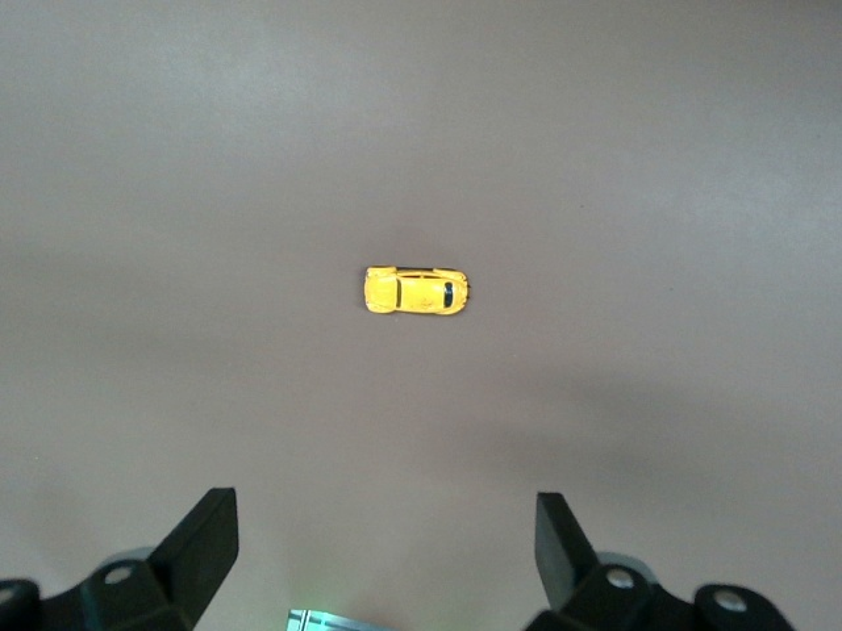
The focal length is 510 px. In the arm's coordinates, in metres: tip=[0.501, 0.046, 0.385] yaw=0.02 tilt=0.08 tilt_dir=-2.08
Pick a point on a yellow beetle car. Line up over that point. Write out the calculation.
Yellow beetle car: at (413, 289)
Going straight down, the gripper lands at: (424, 311)
Gap right in the picture ≈ -0.011 m
Gap up in the picture ≈ 0.022 m
Picture right, in the arm's axes = (cos(yaw), sin(yaw)) = (cos(0.02), sin(0.02)) = (1.000, 0.020)
Picture up, in the arm's axes = (-sin(yaw), cos(yaw)) = (-0.020, 1.000)
Move = gap right × picture right + gap up × picture up = -0.011 × (1.000, 0.020) + 0.022 × (-0.020, 1.000) = (-0.011, 0.022) m
Target = tip + move = (0.501, 0.046) + (-0.011, 0.022) = (0.490, 0.068) m
Distance to move = √((-0.011)² + 0.022²) = 0.025 m
Lined up to begin with (within 0.02 m)? 0.025 ≥ 0.02, so no
